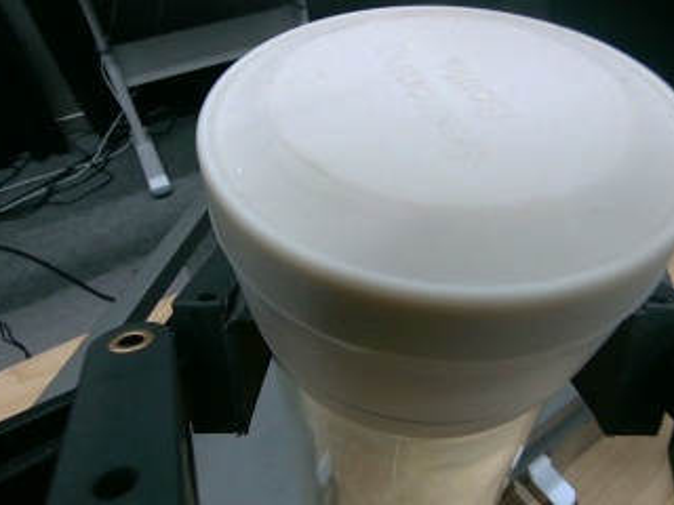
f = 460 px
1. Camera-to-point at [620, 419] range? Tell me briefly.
Close to 0.08 metres.
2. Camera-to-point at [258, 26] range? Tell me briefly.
Close to 1.89 metres.
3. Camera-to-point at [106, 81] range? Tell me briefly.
Close to 1.76 metres.
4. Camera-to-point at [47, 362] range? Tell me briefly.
Close to 0.38 metres.
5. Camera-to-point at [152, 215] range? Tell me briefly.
Close to 1.56 metres.
